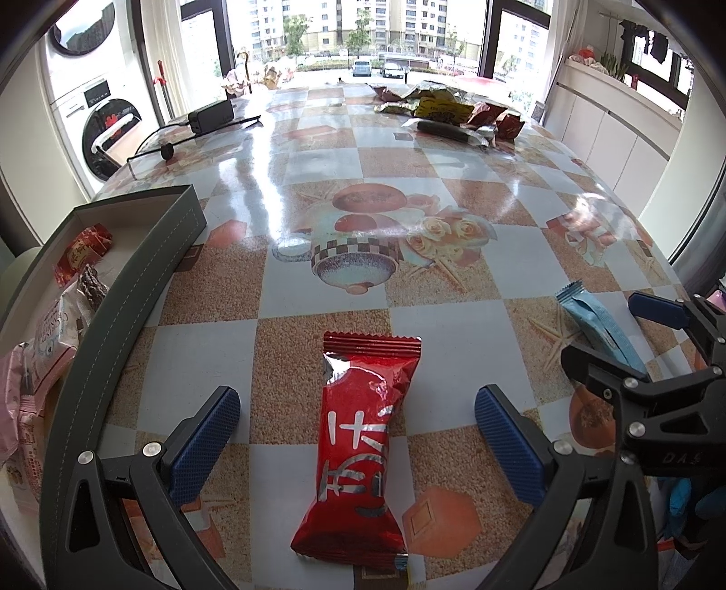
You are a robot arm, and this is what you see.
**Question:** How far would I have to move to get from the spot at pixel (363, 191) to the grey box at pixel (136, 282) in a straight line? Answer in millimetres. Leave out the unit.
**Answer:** 165

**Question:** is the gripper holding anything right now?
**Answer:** no, its jaws are open and it isn't holding anything.

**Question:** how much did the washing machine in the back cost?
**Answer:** can't tell from the photo

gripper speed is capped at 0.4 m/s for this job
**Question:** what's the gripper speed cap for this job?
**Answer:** 0.4 m/s

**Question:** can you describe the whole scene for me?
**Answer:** a glossy checkered table with printed flowers and starfish fills most of the view, with a red wrapped snack near the front and an open box of packets on the left. more wrappers and some black gear sit further back. behind the table there are big windows looking out on parked cars and tall buildings, with a washing machine off to the left.

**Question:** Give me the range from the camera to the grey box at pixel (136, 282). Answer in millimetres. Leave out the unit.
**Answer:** 119

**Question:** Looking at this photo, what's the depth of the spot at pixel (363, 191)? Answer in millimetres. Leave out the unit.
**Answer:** 194

